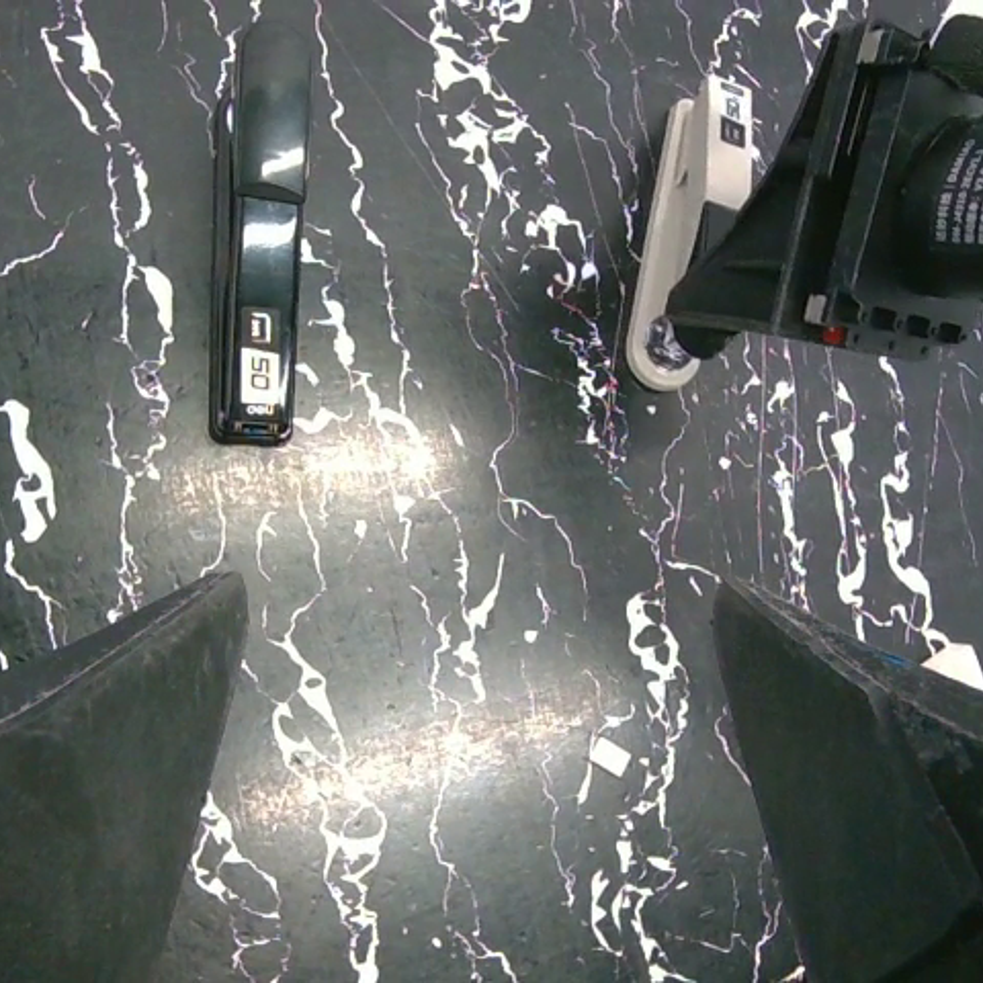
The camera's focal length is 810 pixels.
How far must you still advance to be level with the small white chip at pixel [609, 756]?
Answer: approx. 2.5 inches
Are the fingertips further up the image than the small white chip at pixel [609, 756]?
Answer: yes
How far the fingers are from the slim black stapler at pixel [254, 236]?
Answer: approx. 7.7 inches
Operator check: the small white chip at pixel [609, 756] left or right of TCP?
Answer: right
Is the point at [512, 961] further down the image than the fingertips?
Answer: yes
